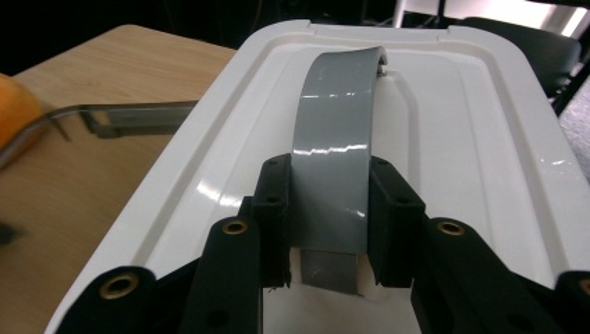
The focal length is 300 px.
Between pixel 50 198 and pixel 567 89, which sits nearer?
pixel 50 198

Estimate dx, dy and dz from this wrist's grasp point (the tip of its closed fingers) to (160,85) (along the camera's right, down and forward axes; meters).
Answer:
(-0.225, -0.138, 0.375)

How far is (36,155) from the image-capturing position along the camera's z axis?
1.265 feet

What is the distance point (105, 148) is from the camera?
39.2 cm

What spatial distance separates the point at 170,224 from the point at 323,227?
53mm

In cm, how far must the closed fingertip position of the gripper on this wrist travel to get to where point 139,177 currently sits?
30.8

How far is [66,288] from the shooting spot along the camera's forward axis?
26.9 cm

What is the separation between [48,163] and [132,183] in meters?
0.13

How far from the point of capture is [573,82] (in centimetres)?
81.9

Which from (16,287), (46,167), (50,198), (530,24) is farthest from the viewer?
(530,24)

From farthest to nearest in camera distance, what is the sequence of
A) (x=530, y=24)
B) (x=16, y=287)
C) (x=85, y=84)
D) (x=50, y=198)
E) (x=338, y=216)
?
(x=530, y=24) > (x=85, y=84) > (x=50, y=198) > (x=16, y=287) > (x=338, y=216)

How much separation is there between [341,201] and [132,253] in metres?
0.07

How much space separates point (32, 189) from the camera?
0.35 metres

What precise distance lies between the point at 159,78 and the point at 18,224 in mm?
287

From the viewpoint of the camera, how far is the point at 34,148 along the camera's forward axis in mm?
395

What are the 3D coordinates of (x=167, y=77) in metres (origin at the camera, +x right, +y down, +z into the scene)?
(-0.212, -0.150, 0.504)

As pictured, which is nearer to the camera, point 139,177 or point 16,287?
point 16,287

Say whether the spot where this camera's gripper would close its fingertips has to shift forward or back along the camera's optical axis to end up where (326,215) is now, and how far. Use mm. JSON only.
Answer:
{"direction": "back", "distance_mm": 27}

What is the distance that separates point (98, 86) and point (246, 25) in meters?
1.16

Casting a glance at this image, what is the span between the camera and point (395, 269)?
7.3 centimetres

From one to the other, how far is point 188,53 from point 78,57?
8.09 inches

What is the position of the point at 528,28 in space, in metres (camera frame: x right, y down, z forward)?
(0.789, -0.467, 1.014)

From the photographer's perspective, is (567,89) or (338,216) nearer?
(338,216)

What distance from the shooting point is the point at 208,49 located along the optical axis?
570mm

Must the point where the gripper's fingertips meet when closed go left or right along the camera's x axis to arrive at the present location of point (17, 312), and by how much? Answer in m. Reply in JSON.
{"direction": "left", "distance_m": 0.244}

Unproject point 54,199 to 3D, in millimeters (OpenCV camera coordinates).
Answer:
(-269, 37, 337)

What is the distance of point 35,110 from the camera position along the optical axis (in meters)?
0.38
